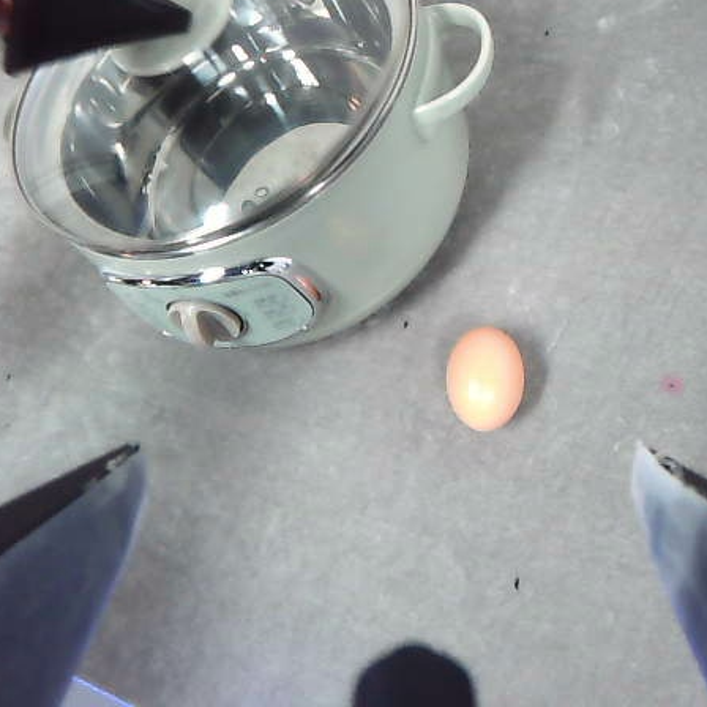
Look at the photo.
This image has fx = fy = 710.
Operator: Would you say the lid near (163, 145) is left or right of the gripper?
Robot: The answer is left.
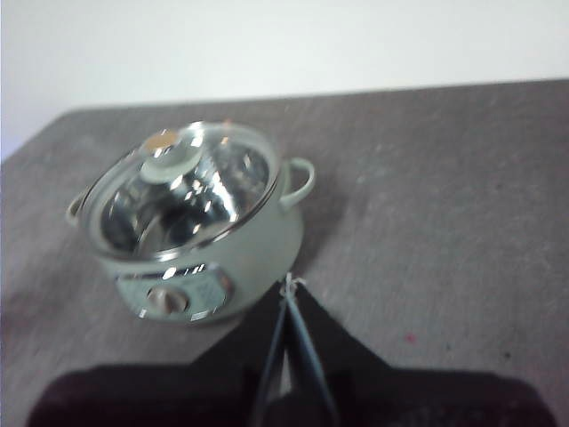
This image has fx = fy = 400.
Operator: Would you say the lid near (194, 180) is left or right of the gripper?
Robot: The answer is left.
